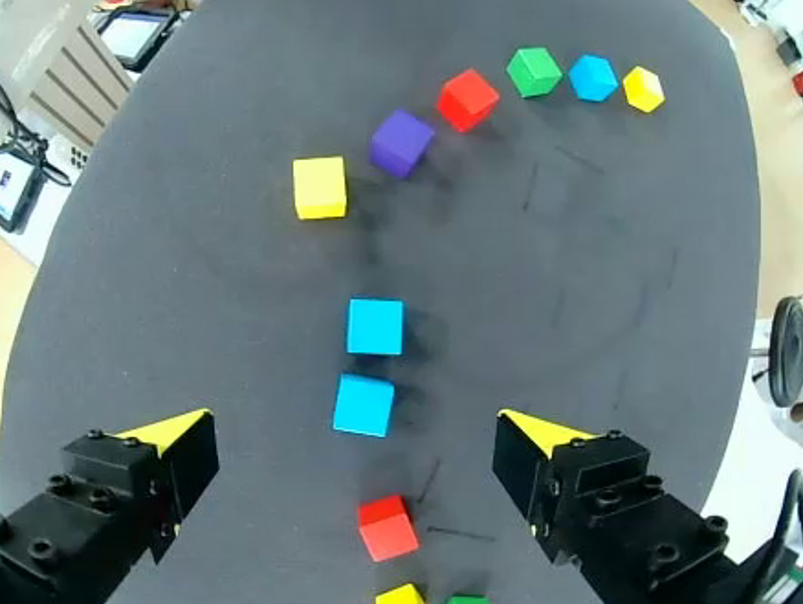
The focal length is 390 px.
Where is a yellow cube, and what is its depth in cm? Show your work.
Pixel: (318, 178)
Edge pixels: (293, 190), (344, 186)
Size in pixels = sqrt((344 - 293)^2 + (190 - 186)^2) = 51 px
Physical size: about 3.0 cm
Distance from the camera = focal length * physical size / size in pixels = 390 * 3.0 / 51 = 22.9 cm
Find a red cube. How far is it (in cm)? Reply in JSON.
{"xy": [384, 522], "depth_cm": 20.0}
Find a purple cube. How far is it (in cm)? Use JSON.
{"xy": [400, 142], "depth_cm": 23.1}
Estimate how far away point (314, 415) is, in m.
0.236
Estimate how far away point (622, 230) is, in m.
0.270
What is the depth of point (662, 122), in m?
0.292
